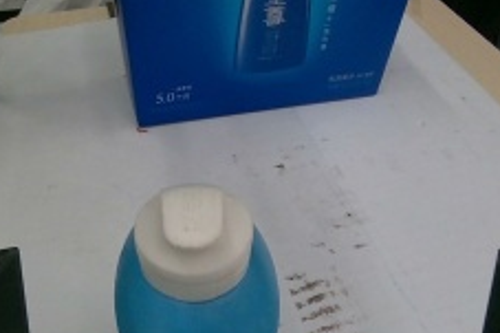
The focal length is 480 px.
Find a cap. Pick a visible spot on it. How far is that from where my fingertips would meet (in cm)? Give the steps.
Where the fingertips would meet: pixel (246, 265), depth ≈ 11.2 cm
Cap: pixel (194, 228), depth ≈ 11.8 cm
Ahead = object depth - fingertip depth = 11.8 - 11.2 = 0.6 cm
Right of the fingertips ≈ -1.2 cm
Down from the fingertips ≈ -0.9 cm
Straight-line distance = sqrt(ahead^2 + right^2 + down^2) = sqrt(0.6^2 + (-1.2)^2 + (-0.9)^2) = 1.6 cm
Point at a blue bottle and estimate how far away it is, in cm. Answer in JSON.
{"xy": [197, 309], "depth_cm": 13.1}
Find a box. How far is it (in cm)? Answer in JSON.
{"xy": [250, 43], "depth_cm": 41.0}
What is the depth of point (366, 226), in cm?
37.8
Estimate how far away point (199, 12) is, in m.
0.379
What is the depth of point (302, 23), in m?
0.406
